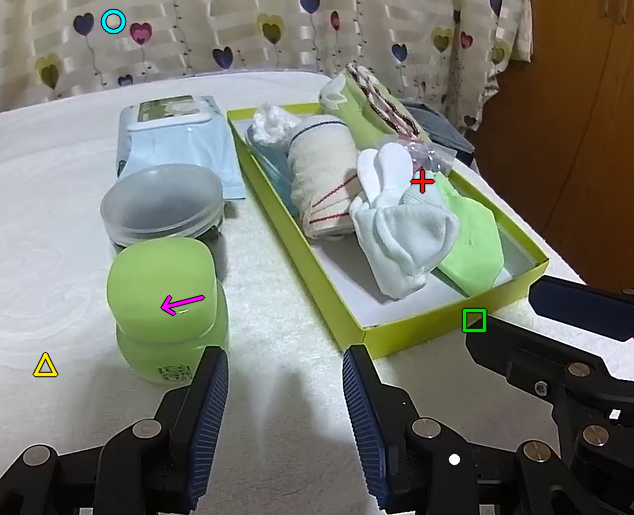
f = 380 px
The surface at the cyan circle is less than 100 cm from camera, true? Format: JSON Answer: {"answer": true}
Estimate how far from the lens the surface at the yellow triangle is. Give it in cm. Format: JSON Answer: {"answer_cm": 16.4}
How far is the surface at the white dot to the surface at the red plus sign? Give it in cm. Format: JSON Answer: {"answer_cm": 16.1}
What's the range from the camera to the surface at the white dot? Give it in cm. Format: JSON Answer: {"answer_cm": 6.7}
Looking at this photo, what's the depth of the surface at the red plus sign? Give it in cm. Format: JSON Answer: {"answer_cm": 20.1}
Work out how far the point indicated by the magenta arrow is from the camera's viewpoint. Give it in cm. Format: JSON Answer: {"answer_cm": 13.7}
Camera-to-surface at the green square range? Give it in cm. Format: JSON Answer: {"answer_cm": 21.7}
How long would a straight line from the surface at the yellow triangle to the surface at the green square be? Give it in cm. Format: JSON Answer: {"answer_cm": 25.3}
